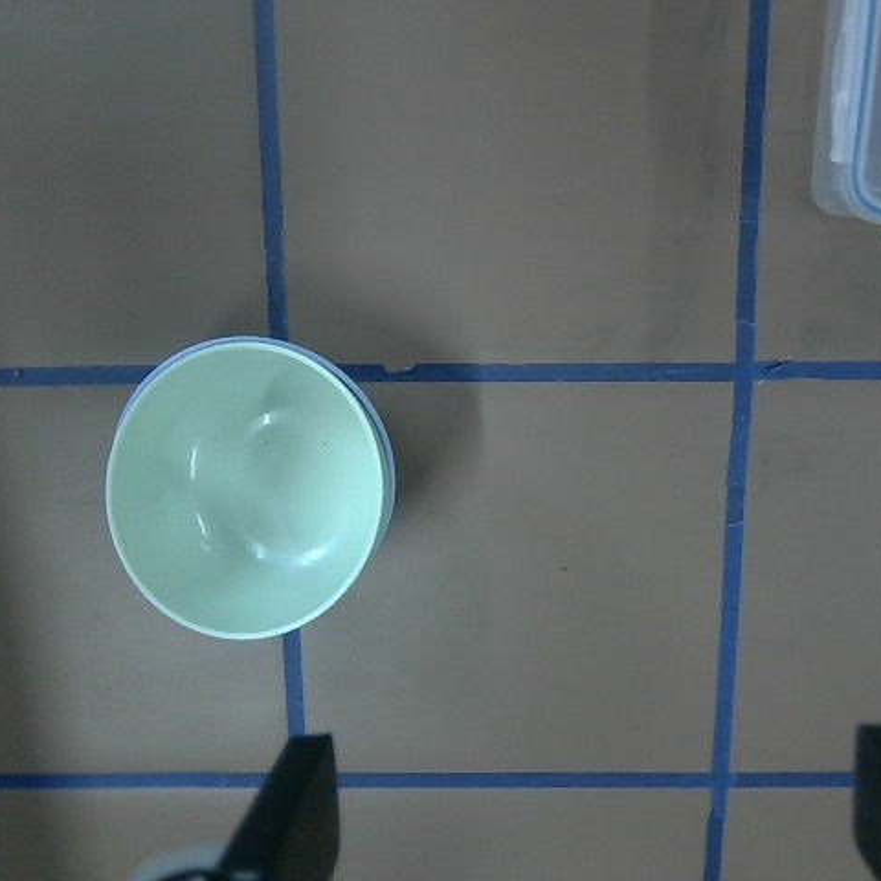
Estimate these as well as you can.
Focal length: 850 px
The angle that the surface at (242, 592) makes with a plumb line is 19 degrees.
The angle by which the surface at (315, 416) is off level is 12 degrees.
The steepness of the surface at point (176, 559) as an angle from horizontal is 68 degrees.
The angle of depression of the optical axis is 78 degrees.
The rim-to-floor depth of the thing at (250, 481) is 2.2 inches.
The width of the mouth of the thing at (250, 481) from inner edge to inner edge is 5.1 inches.
